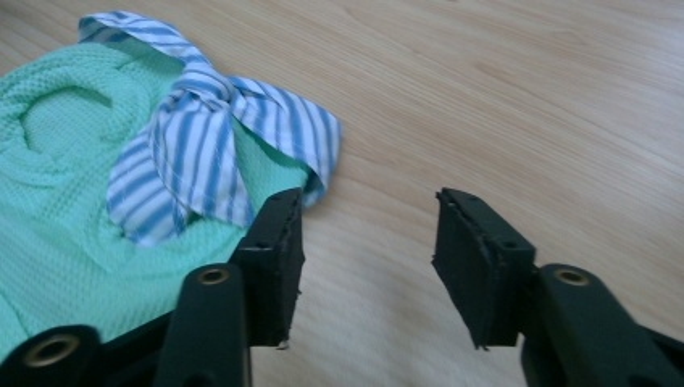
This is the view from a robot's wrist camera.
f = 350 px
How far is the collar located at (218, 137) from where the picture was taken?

0.139 m

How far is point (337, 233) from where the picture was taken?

0.146 m

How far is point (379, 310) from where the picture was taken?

0.130 m

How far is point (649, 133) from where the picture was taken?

0.177 m

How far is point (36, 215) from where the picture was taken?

0.145 m

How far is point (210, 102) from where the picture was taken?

0.149 m

